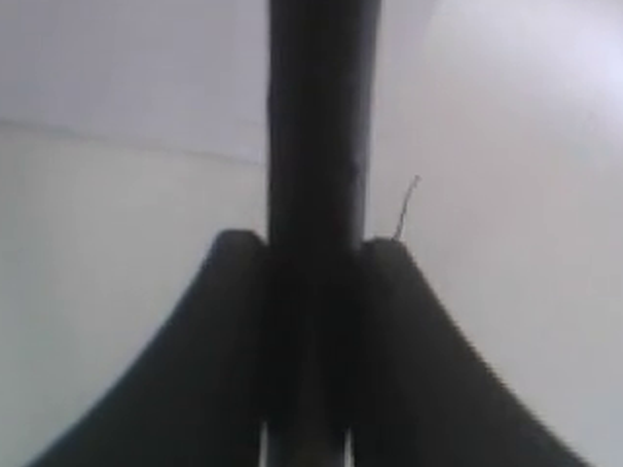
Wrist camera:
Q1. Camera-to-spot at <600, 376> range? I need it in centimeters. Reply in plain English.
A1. That's 29.5 cm.

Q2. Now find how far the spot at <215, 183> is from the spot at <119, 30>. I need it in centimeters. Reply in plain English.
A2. Estimated: 3.3 cm.

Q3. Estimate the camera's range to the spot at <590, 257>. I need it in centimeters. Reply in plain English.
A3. 25.0 cm.

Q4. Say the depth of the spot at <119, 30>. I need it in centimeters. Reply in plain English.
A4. Depth: 12.3 cm.

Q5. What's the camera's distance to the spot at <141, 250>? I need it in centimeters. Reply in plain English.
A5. 14.6 cm.

